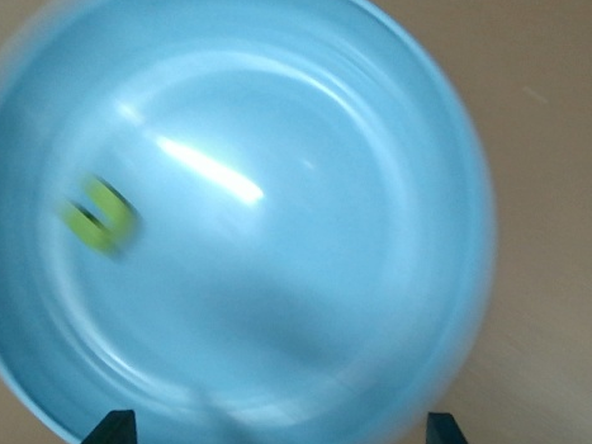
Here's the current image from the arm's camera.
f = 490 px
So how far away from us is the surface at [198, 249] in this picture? 204 millimetres
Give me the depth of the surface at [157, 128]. 205 millimetres
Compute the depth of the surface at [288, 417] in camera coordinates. 194 millimetres
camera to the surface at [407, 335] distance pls 191 millimetres
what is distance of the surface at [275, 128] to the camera 204 millimetres
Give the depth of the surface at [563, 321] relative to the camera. 204 millimetres
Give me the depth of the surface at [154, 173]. 205 millimetres
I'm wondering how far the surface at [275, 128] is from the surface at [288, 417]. 118 millimetres
